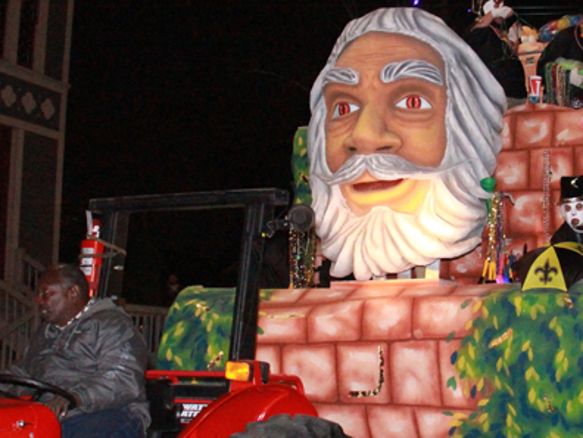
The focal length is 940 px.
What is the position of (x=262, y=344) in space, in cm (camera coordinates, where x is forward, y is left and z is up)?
(521, 15, -69)

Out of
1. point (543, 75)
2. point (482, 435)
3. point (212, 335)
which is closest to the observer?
point (482, 435)

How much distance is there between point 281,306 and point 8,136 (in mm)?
9496

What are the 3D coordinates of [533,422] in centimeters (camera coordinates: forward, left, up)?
(433, -115, -96)

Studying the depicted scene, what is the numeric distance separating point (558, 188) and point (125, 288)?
1583cm

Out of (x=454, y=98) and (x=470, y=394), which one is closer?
(x=470, y=394)

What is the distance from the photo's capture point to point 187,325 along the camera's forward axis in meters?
5.40

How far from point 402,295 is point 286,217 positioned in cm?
114

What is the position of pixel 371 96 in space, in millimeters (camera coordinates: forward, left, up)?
(5745, -496, 747)

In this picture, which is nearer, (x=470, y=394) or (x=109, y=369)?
(x=109, y=369)

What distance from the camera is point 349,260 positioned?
5.85 metres

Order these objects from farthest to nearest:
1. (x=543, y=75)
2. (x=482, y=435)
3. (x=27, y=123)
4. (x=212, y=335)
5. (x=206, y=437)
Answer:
(x=27, y=123) > (x=543, y=75) > (x=212, y=335) > (x=482, y=435) > (x=206, y=437)

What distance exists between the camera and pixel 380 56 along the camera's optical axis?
228 inches

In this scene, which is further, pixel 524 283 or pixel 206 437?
pixel 524 283

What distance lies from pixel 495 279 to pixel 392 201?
805mm

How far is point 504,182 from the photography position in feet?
19.7

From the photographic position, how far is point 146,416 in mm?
3889

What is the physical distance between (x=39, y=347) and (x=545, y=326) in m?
2.27

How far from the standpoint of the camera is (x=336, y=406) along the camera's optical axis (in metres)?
4.96

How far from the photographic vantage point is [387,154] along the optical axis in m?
5.63

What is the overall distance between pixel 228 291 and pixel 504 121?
211 cm

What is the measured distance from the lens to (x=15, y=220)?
44.6 ft

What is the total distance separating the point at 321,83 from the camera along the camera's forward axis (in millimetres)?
6014
